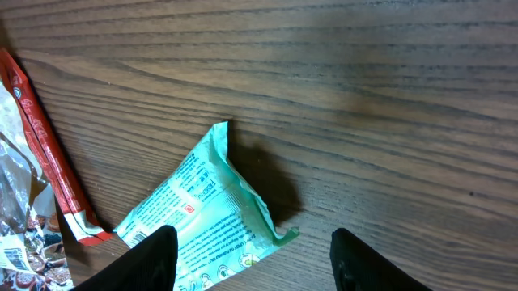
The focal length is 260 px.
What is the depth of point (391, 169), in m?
0.132
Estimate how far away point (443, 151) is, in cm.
12.2
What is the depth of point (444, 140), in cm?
12.0
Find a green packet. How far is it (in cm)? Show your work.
Location: (204, 201)
Endpoints: (170, 175), (235, 273)
Span in the image = √((235 − 170)² + (273 − 175)²) = 118 px
Actual span ≈ 6.6 cm
Distance from the camera = focal length × actual span ÷ span in the image = 260 × 6.6 ÷ 118 = 14.5 cm
